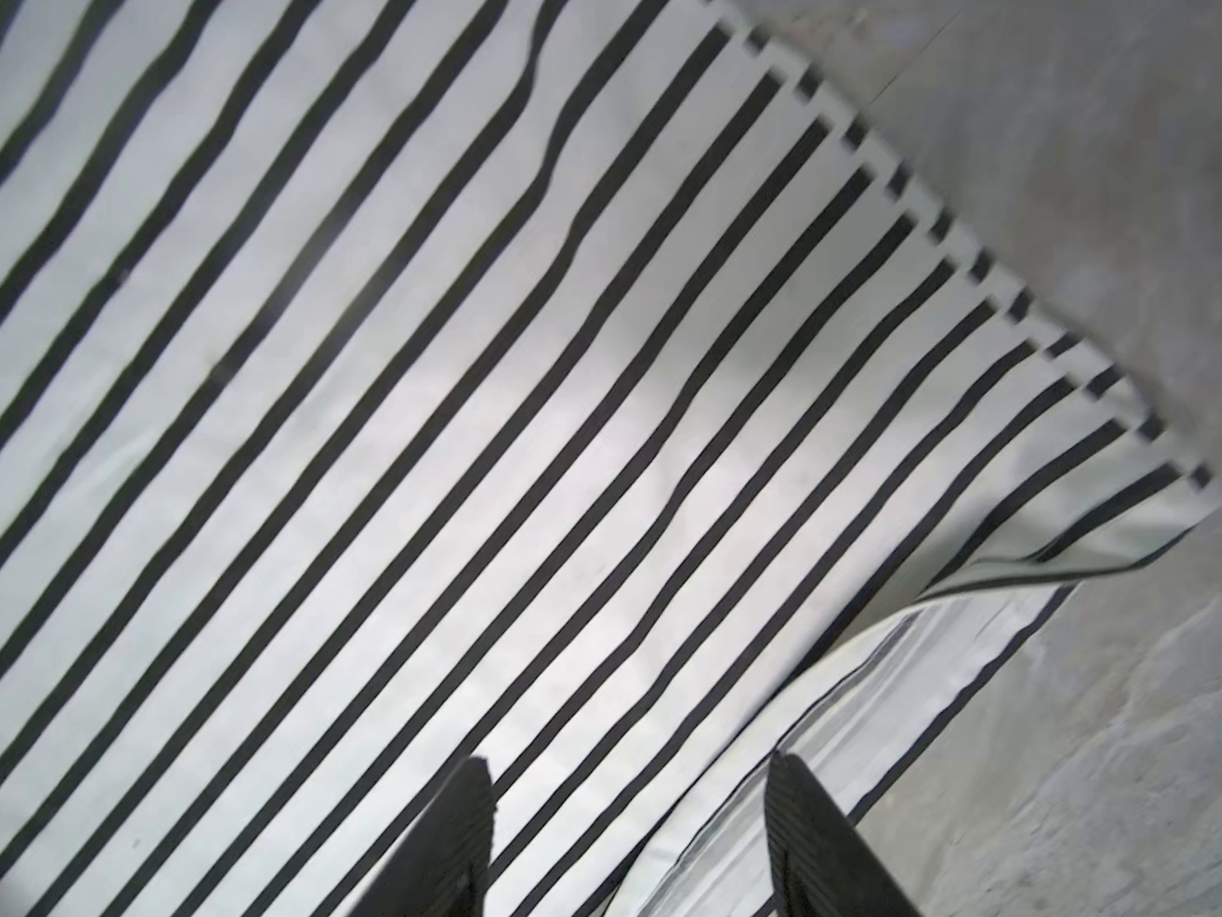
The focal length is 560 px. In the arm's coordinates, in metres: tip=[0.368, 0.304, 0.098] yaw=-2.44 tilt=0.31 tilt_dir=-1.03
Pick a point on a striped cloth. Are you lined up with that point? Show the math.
Striped cloth: pixel (422, 367)
Where the gripper would land: (606, 584)
Error right in the image ≈ -0.055 m
Error up in the image ≈ 0.066 m
Image right, in the arm's axes = (cos(yaw), sin(yaw)) = (cos(-2.44), sin(-2.44)) = (-0.764, -0.645)
Image up, in the arm's axes = (-sin(yaw), cos(yaw)) = (0.645, -0.764)
Move = error right × image right + error up × image up = -0.055 × (-0.764, -0.645) + 0.066 × (0.645, -0.764) = (0.085, -0.015) m
New position = tip + move = (0.368, 0.304) + (0.085, -0.015) = (0.453, 0.289) m
Length of the move = √(0.085² + (-0.015)²) = 0.086 m
Lined up (within 0.02 m)? 0.086 ≥ 0.02, so no
